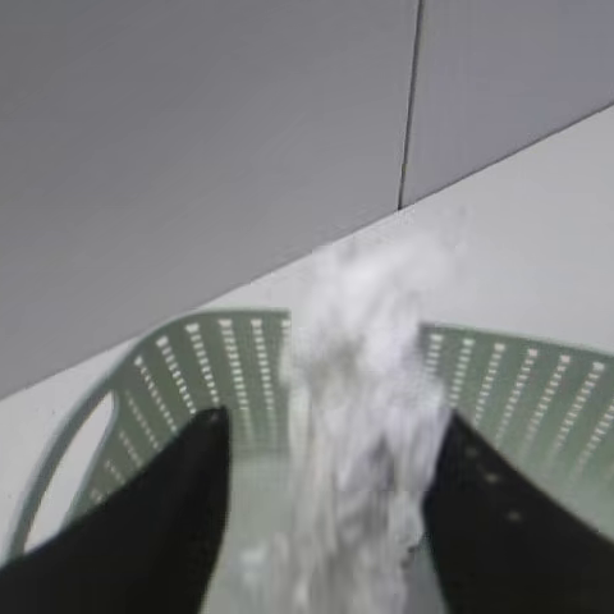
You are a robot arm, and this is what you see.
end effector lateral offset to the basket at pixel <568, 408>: Right: 9cm.
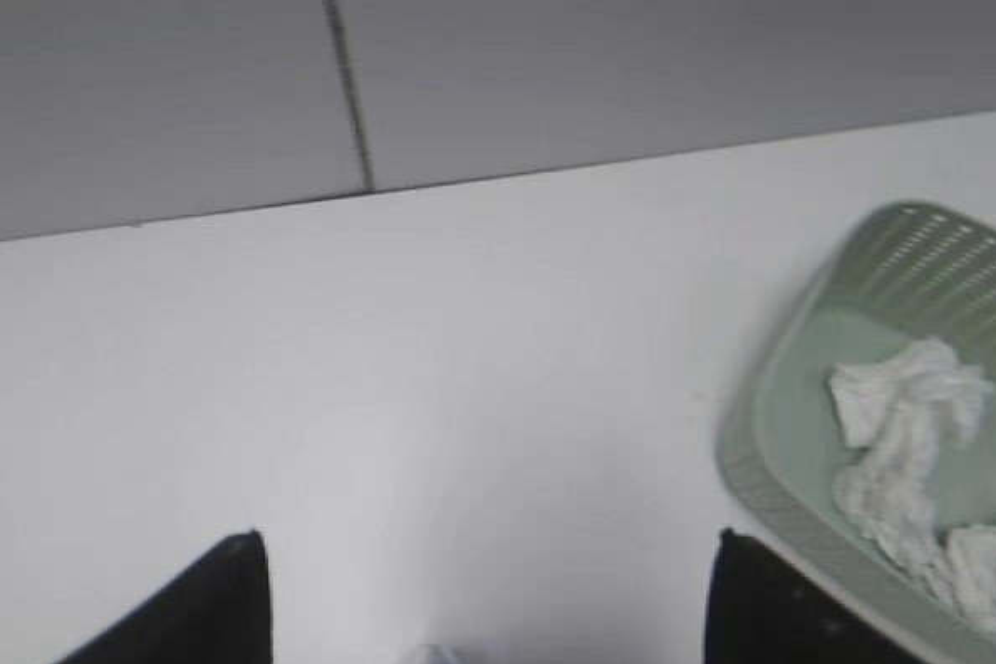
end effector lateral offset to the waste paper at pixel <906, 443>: Right: 21cm.
